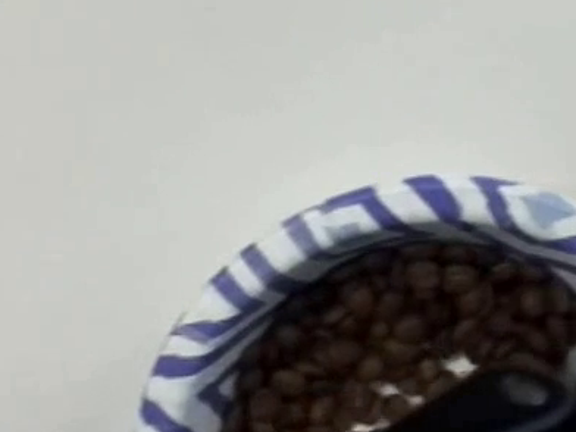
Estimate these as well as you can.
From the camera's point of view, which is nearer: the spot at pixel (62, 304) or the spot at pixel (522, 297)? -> The spot at pixel (522, 297) sits closer.
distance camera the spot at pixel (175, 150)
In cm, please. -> I'd say 29.5 cm.
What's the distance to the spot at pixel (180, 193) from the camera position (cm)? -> I'd estimate 29.7 cm.
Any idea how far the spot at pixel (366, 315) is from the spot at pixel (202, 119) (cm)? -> I'd say 7.0 cm.
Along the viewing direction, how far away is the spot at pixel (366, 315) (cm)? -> It's roughly 26.6 cm from the lens.
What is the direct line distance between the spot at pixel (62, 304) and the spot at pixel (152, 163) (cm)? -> About 4.5 cm, straight-line.
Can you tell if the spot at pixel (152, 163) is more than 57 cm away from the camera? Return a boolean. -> False
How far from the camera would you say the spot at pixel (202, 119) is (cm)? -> 29.3 cm.
